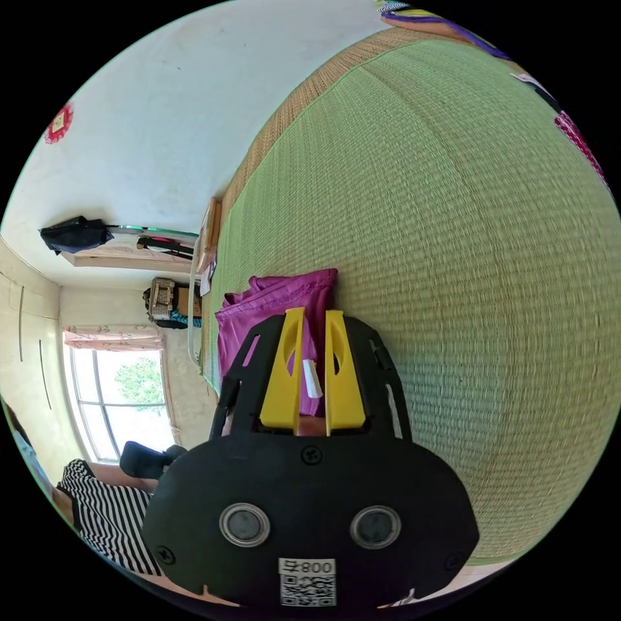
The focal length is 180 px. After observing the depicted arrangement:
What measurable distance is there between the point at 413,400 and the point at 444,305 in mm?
74

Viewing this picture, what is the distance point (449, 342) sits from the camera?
0.100 metres

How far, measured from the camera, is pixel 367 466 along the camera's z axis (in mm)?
41

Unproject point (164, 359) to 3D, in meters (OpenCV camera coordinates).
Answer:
(-2.363, 0.667, 2.272)

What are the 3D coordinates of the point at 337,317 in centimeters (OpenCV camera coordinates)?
(1.5, 0.0, 11.0)

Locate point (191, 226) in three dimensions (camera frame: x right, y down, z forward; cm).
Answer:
(-84.1, -63.2, 100.2)

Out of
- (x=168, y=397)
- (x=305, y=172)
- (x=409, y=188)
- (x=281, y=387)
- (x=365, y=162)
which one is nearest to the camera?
(x=281, y=387)

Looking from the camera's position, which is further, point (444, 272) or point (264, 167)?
point (264, 167)

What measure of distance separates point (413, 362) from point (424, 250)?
8.4 centimetres

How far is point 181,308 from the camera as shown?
1.999 meters

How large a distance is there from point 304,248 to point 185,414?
354.2 cm

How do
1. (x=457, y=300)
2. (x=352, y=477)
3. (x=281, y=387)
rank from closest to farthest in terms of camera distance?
(x=352, y=477) < (x=281, y=387) < (x=457, y=300)

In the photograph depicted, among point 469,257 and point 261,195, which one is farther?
point 261,195

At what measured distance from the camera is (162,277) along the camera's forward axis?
5.864 feet

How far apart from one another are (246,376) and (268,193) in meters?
0.404

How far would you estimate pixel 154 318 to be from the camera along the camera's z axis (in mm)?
1816

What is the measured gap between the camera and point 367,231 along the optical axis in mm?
155

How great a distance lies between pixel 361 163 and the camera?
0.504 feet

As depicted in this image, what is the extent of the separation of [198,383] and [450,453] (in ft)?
11.111

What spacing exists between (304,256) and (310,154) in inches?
7.42

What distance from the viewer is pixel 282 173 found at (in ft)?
0.976

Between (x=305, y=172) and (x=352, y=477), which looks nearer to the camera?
(x=352, y=477)

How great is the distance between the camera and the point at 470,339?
8.9 cm
